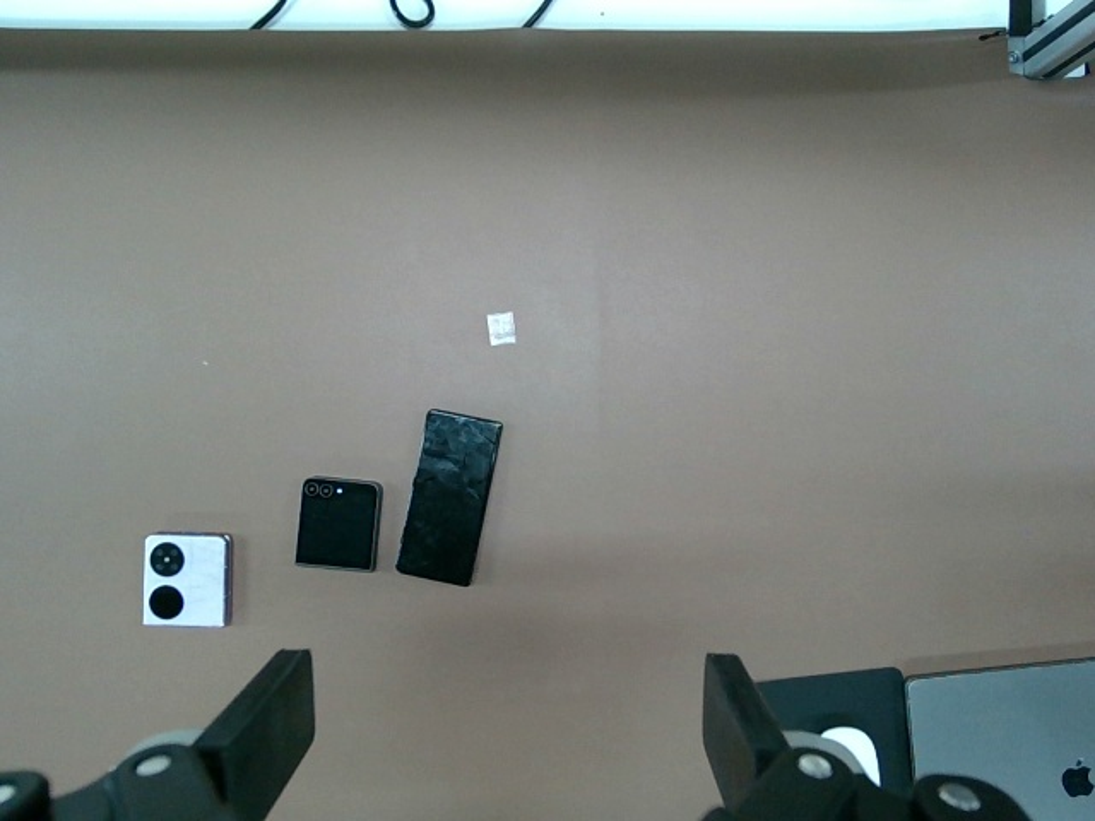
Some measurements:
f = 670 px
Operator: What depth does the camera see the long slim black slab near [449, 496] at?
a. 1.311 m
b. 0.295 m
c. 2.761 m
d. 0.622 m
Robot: d
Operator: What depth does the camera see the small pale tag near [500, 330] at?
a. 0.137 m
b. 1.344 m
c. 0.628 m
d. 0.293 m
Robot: c
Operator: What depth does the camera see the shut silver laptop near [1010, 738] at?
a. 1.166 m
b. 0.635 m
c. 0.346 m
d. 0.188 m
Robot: b
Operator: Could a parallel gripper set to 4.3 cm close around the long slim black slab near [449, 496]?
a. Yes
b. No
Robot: b
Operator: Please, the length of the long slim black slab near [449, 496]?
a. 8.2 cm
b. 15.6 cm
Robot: b
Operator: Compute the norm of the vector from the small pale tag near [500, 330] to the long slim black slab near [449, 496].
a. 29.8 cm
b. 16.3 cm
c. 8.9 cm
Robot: b
